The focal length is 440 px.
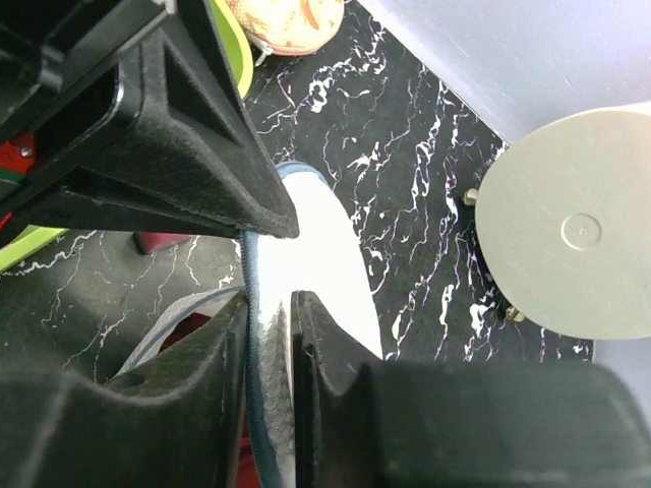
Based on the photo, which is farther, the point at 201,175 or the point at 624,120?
the point at 624,120

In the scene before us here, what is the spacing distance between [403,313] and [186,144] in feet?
1.345

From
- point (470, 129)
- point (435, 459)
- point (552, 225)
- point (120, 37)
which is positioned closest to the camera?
point (435, 459)

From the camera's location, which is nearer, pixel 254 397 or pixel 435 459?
pixel 435 459

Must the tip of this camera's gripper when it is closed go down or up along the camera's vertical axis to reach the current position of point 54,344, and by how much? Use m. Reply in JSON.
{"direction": "down", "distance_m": 0.050}

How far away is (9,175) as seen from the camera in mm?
85

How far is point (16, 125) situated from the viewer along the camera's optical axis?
0.074m

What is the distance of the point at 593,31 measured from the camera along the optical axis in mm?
549

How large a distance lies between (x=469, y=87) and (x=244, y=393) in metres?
0.636

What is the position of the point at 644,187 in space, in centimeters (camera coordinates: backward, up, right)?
(-40.6, 5.0, 28.0)

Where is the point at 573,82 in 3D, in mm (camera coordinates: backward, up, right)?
(-607, 214, 328)

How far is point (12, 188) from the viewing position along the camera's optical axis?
0.089 meters

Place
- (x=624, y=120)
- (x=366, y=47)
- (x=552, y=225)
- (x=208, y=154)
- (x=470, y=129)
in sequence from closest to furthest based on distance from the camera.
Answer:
(x=208, y=154)
(x=624, y=120)
(x=552, y=225)
(x=366, y=47)
(x=470, y=129)

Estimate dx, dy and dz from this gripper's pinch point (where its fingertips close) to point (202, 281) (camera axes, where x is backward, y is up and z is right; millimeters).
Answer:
(-209, -12, -83)

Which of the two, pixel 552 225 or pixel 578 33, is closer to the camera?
pixel 552 225

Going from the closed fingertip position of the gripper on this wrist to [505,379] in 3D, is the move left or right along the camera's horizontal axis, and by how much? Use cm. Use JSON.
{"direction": "right", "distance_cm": 3.2}

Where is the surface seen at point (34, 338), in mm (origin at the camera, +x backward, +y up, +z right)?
(-280, -63, -195)

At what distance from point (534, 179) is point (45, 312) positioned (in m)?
0.470

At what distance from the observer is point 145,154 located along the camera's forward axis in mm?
86

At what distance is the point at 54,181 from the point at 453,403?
0.090 meters

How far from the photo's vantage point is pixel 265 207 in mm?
131

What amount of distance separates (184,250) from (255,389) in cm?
25.9

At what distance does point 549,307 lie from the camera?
497mm

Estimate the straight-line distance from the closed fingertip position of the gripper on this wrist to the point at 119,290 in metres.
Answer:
0.218

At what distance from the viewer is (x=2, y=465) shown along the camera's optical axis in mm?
28

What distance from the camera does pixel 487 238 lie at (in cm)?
54.0

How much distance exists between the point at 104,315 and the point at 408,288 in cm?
30.6
